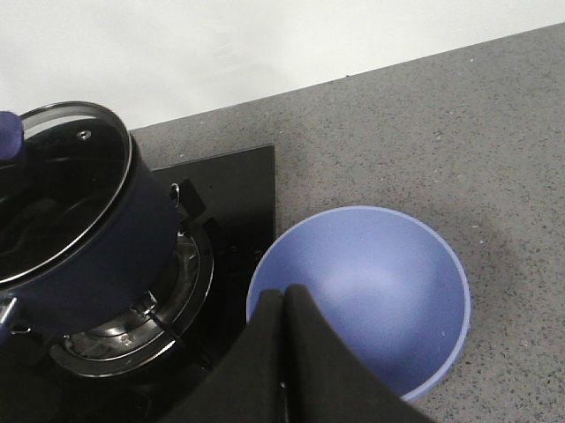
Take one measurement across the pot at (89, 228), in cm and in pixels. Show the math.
Real span: about 18.9 cm
Opposite edges: (90, 103), (90, 328)
Span in pixels = 328 - 103 = 225 px
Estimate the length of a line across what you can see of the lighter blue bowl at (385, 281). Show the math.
Real span: about 14.8 cm
Opposite edges: (276, 240), (464, 337)
Span in pixels = sqrt((464 - 276)^2 + (337 - 240)^2) = 212 px
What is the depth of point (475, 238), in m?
0.379
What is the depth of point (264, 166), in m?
0.504
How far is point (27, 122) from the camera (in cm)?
38.7
